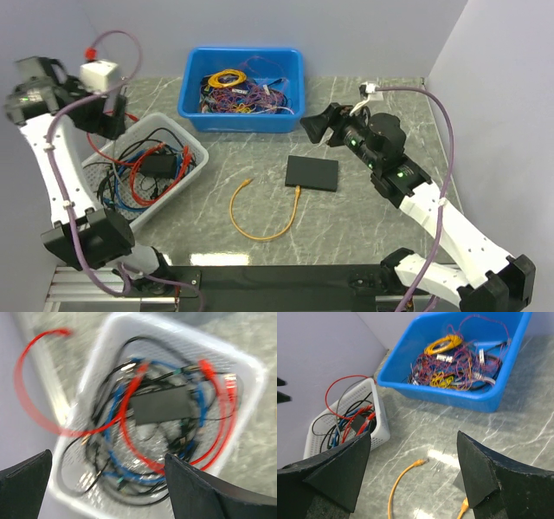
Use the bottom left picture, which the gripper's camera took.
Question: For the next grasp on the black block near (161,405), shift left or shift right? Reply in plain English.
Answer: Relative to my fingers, the black block near (161,405) is on my right.

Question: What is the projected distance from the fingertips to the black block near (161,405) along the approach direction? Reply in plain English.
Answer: Ignoring sideways offset, the black block near (161,405) is ahead of the fingertips along the gripper's axis by 7.1 inches.

